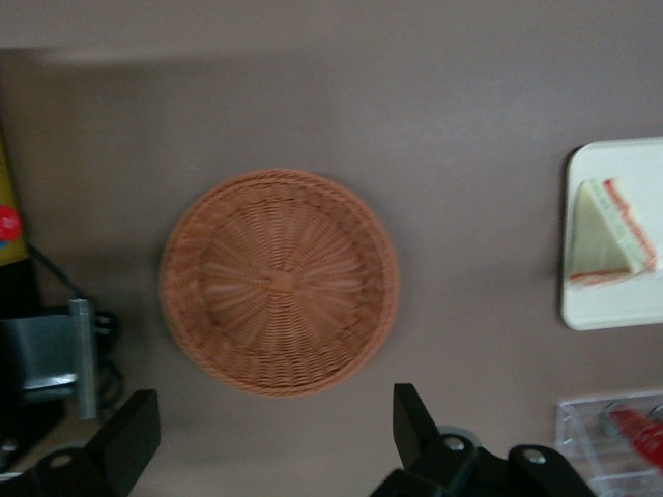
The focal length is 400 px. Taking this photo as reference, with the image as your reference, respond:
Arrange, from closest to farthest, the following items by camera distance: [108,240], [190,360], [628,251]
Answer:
[628,251]
[108,240]
[190,360]

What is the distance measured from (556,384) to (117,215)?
674 millimetres

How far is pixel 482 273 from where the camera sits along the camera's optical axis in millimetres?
565

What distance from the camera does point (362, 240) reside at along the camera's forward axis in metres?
0.513

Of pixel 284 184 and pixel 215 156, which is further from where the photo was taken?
pixel 215 156

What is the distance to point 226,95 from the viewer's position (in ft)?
1.641

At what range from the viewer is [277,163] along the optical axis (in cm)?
51.9

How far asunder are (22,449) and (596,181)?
0.813 metres

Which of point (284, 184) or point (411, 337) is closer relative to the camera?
point (284, 184)

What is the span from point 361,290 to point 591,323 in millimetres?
349

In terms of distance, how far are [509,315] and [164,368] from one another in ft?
1.639

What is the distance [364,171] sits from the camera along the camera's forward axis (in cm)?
52.7

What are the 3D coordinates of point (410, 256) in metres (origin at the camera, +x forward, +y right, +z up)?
(0.554, 0.105, -0.003)

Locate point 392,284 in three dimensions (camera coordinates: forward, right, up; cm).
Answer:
(50.3, 7.2, -3.8)

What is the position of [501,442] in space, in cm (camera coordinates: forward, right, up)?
(62.2, 26.1, -29.4)

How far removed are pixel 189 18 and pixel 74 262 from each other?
345 mm

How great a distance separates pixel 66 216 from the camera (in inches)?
20.39

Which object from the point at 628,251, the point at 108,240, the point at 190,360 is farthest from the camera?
the point at 190,360

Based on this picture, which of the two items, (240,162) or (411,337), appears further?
(411,337)

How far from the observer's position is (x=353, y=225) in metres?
0.503

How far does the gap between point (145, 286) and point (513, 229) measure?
510mm

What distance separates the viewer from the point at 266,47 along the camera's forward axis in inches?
19.37

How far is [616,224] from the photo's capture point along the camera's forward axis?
494mm
